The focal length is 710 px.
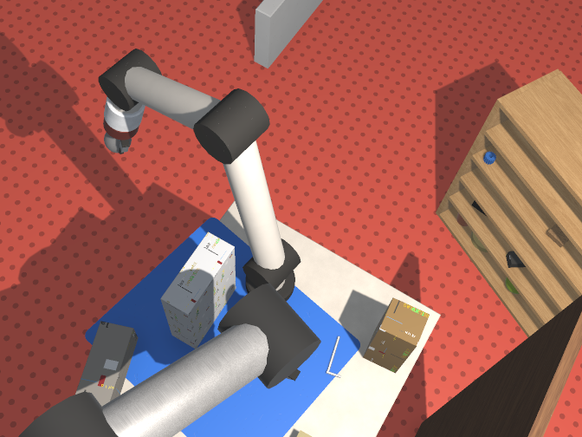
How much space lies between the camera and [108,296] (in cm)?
238.5

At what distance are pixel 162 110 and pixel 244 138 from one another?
211 millimetres

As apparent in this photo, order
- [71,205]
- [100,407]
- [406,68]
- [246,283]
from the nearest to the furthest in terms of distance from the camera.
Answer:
[100,407] < [246,283] < [71,205] < [406,68]

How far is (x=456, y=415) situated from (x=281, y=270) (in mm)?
648

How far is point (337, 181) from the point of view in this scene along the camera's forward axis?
2.630 m

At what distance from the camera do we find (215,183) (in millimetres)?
2596

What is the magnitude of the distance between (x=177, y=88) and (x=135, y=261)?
4.468ft

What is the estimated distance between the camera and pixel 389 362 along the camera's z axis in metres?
1.420

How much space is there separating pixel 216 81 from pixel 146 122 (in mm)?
324

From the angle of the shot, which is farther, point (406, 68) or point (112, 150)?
point (406, 68)

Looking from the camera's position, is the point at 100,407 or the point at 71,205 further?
the point at 71,205

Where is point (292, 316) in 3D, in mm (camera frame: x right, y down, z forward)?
(2, 137, 997)

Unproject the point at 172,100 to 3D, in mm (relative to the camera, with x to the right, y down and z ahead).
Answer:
(-193, -194, 1166)

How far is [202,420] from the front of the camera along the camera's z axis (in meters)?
1.395

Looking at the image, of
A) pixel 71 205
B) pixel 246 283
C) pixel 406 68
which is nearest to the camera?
pixel 246 283

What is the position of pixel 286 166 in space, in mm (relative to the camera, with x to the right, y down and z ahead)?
(-18, -196, 2646)

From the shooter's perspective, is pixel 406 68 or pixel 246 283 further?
pixel 406 68

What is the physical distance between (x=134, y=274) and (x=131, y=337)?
3.452 ft

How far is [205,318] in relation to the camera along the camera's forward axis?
4.583ft

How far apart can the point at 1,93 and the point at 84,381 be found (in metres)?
1.719

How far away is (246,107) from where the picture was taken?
1.064 meters

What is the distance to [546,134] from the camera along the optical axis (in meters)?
1.917

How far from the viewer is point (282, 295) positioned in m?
1.482
